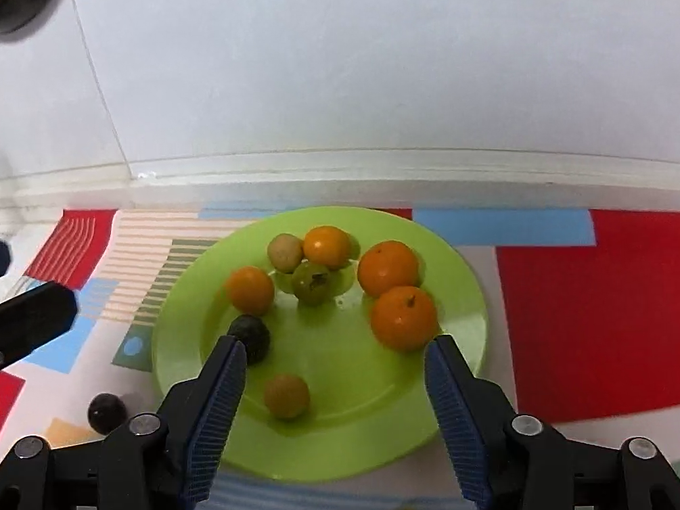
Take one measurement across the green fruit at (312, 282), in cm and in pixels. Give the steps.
Physical size ≈ 2.9 cm
Endpoints: (312, 262), (312, 305)
Size in the image = 305 - 262 = 43 px
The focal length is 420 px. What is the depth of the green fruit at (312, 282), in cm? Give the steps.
Distance = focal length × physical size / size in the image = 420 × 2.9 / 43 = 28.3 cm
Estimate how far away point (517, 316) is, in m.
0.260
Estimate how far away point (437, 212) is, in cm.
33.1
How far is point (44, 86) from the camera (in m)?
0.320
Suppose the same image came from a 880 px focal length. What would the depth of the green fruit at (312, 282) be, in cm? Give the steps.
Distance = focal length × physical size / size in the image = 880 × 2.9 / 43 = 59.3 cm
